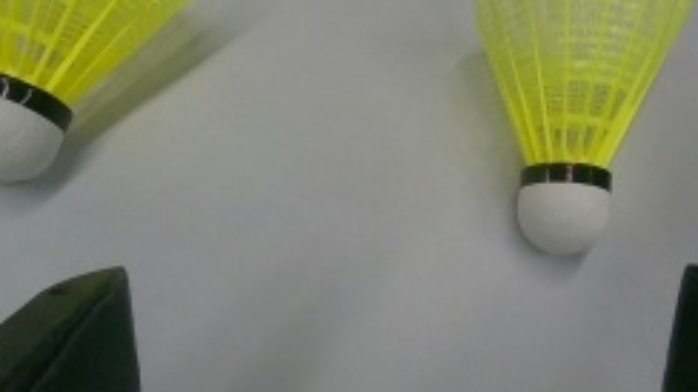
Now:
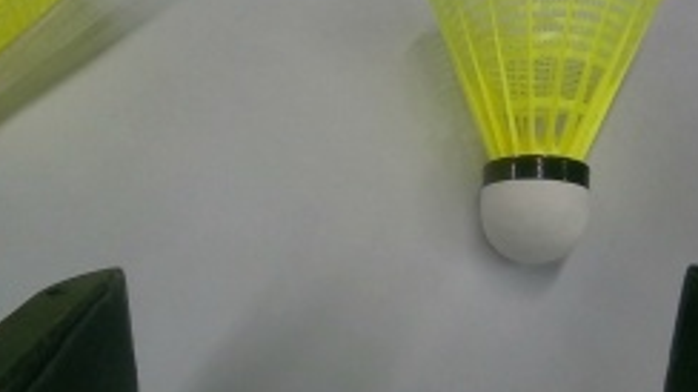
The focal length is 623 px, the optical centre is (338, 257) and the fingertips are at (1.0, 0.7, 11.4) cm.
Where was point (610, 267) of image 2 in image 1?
[625, 260]
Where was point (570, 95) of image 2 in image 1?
[597, 113]
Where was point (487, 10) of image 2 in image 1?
[530, 40]
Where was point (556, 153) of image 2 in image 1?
[584, 161]
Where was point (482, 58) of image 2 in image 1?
[523, 79]
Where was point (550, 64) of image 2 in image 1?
[582, 86]
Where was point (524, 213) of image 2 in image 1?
[555, 211]
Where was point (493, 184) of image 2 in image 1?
[528, 186]
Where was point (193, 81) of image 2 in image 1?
[275, 89]
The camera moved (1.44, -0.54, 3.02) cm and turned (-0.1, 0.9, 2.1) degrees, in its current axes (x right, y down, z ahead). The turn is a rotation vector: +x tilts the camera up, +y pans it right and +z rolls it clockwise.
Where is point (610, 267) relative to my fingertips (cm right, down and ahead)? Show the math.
In image 1: (625, 260)
Lens distortion: small
Corrected for the turn = (625, 260) rotated by (0.1, -0.9, -2.1) degrees = (613, 249)
Parallax in y = 249 - 267 = -18 px
Pixels from centre = 249 - 257 = -8 px
Depth = (focal length · move down - pixels from centre · move ahead) / parallax = (623 · (-0.54) - (-8) · 3.02) / (-18) = (-336.42 - (-24.16)) / (-18) = -312.26 / (-18) = 17.3 cm
Right of the camera = (x - centre x) · depth / focal length = (610 - 338) · 17.3 / 623 = 7.6 cm
Down from the camera = (y - centre y) · depth / focal length = (267 - 257) · 17.3 / 623 = 0.3 cm
Offset = (right, down, depth) - fingertips = (7.6, 0.3, 17.3) - (1.0, 0.7, 11.4) = (6.6, -0.4, 5.9) cm
Between the fingers? no
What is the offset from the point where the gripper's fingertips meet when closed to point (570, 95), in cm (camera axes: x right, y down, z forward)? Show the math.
In image 1: (597, 113)
Lens distortion: small, but there's too little parallax to triangulate reliably
Depth ≈ 14.9 cm
Right of the camera = (x - centre x) · depth / focal length = (570 - 338) · 14.9 / 623 = 5.5 cm
Down from the camera = (y - centre y) · depth / focal length = (95 - 257) · 14.9 / 623 = -3.9 cm
Offset = (right, down, depth) - fingertips = (5.5, -3.9, 14.9) - (1.0, 0.7, 11.4) = (4.5, -4.6, 3.5) cm
Between the fingers? no
